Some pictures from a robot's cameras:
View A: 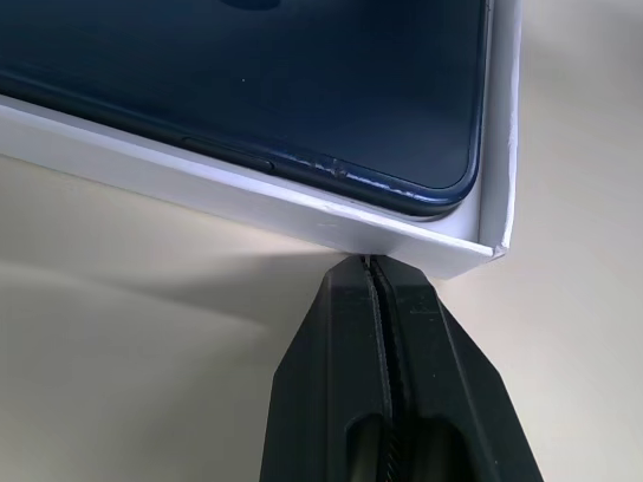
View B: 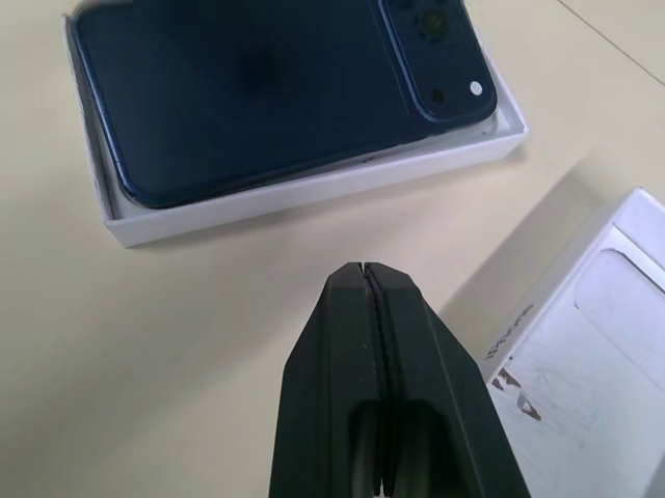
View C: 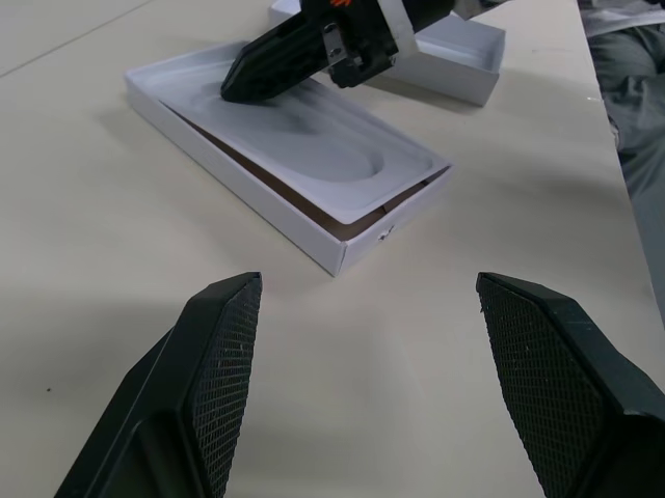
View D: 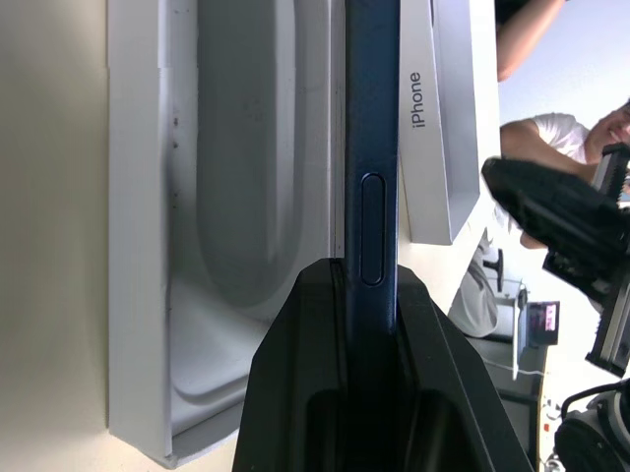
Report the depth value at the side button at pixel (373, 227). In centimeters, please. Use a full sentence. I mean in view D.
The depth at the side button at pixel (373, 227) is 6.4 centimetres.
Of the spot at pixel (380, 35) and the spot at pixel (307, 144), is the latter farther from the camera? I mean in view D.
yes
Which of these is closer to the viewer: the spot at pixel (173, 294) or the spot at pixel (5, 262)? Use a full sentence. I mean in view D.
Between the spot at pixel (173, 294) and the spot at pixel (5, 262), the lens is nearest to the spot at pixel (5, 262).
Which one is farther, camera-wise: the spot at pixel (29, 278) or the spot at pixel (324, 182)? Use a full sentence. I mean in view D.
Ranking the spot at pixel (29, 278) and the spot at pixel (324, 182) by depth, the farther comes out as the spot at pixel (324, 182).
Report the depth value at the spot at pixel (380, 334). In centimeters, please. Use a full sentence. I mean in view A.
Relative to the camera, the spot at pixel (380, 334) sits at a depth of 6.7 centimetres.
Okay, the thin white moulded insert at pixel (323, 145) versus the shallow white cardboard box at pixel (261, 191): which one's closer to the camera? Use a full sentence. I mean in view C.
The nearer to the camera, of the thin white moulded insert at pixel (323, 145) and the shallow white cardboard box at pixel (261, 191), is the shallow white cardboard box.
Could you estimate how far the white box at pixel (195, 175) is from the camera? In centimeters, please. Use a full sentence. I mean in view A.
Relative to the camera, the white box at pixel (195, 175) sits at a depth of 8.0 centimetres.
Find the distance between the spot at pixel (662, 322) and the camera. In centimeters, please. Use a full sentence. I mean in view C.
The photo places the spot at pixel (662, 322) at a depth of 19.5 centimetres.
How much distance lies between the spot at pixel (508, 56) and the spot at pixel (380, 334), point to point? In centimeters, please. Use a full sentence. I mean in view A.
The actual distance between the spot at pixel (508, 56) and the spot at pixel (380, 334) is close to 8.9 centimetres.
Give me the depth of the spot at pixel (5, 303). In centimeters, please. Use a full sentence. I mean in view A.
The spot at pixel (5, 303) has a depth from the camera of 8.2 centimetres.
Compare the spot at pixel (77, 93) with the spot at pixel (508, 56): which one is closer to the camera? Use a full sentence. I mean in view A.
When the spot at pixel (77, 93) and the spot at pixel (508, 56) are compared by distance to the camera, the closer is the spot at pixel (77, 93).
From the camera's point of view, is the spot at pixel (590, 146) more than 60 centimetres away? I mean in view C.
no
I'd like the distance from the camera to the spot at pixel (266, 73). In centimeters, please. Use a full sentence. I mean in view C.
The spot at pixel (266, 73) has a depth from the camera of 23.2 centimetres.
